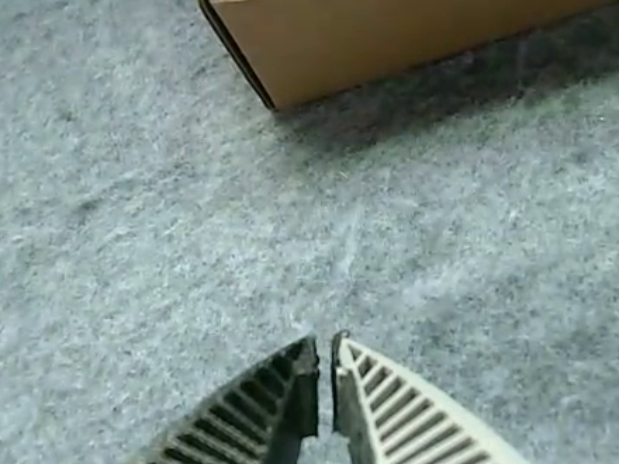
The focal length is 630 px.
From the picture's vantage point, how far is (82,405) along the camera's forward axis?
17.9 cm

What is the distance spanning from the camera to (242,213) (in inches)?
7.36

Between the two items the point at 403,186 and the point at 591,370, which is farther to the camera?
the point at 403,186

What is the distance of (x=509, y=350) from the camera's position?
15.0cm

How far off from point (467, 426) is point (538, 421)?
0.184 feet

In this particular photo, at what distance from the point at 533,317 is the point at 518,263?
0.014m

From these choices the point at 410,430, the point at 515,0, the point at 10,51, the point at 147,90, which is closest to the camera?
the point at 410,430

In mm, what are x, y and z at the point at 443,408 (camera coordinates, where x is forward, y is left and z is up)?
(100, -22, -29)

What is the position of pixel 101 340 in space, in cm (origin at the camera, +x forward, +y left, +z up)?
(18.5, 5.9, -3.1)

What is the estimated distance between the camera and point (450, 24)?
0.573 feet

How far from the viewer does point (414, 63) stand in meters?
0.187

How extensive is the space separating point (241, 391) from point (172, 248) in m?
0.089

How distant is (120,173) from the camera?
20.6 centimetres

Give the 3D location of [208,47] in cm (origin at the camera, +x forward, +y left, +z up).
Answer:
(21.5, 3.3, 6.1)

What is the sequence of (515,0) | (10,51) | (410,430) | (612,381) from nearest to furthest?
1. (410,430)
2. (612,381)
3. (515,0)
4. (10,51)

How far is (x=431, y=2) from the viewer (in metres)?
0.166

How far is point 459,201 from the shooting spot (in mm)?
168

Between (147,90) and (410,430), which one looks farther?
(147,90)

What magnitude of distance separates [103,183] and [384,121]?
9.1cm

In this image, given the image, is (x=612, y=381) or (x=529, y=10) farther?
(x=529, y=10)

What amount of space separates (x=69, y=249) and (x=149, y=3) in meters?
0.092

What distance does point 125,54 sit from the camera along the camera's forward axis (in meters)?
0.225
